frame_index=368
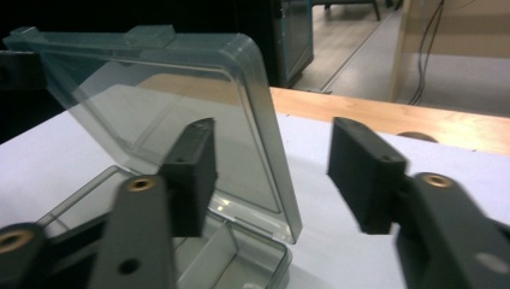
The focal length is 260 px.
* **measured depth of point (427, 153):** 26 centimeters
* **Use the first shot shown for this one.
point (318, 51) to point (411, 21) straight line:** 121 centimeters
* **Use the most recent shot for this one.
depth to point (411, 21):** 118 centimeters
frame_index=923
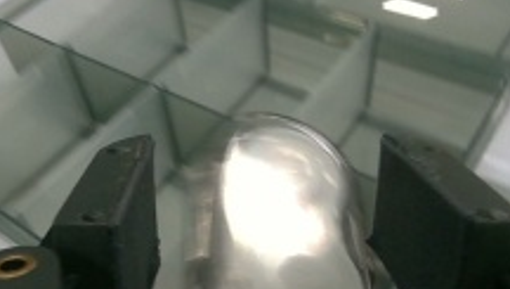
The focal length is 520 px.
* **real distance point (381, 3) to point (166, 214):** 16 centimeters
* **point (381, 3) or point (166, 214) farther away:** point (381, 3)
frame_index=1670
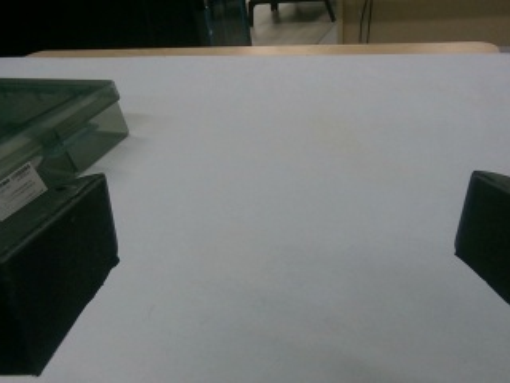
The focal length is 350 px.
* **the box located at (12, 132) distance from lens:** 22 centimeters
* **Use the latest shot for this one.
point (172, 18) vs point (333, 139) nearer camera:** point (333, 139)
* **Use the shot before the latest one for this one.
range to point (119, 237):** 7 centimeters
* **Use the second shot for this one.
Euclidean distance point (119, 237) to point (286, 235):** 3 centimeters
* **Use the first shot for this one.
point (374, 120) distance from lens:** 35 centimeters
